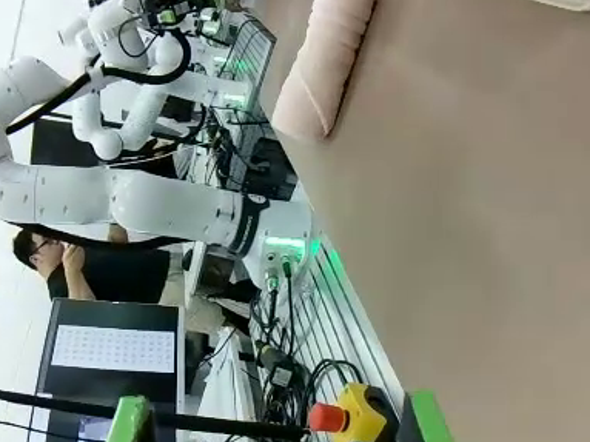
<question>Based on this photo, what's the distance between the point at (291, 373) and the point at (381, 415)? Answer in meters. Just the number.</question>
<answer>0.334</answer>
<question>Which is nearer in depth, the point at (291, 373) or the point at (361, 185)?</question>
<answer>point at (361, 185)</answer>
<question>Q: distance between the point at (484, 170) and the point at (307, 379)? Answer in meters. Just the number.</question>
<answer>0.664</answer>
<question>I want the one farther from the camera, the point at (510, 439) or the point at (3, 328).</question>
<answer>point at (3, 328)</answer>
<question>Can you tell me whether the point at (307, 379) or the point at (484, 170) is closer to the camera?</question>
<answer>point at (484, 170)</answer>
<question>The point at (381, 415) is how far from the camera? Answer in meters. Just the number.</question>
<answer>0.683</answer>
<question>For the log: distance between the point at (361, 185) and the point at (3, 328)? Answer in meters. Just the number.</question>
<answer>3.629</answer>
